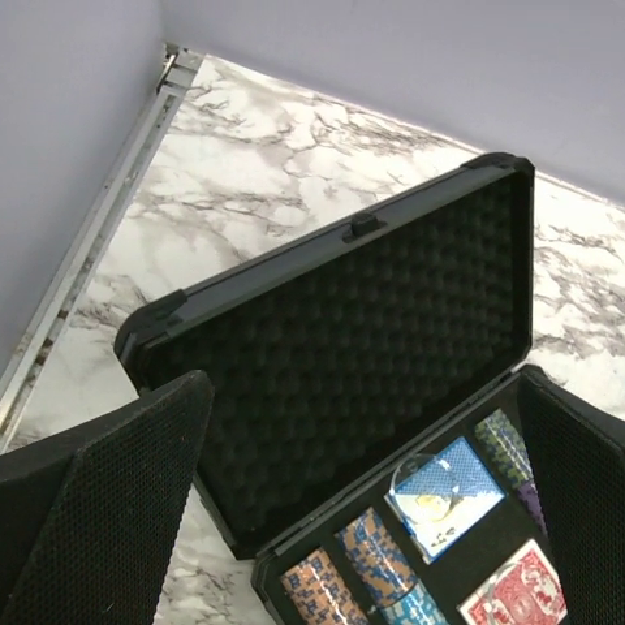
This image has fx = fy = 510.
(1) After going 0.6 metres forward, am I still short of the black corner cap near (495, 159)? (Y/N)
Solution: N
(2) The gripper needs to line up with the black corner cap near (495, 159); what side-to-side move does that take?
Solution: right 0.095 metres
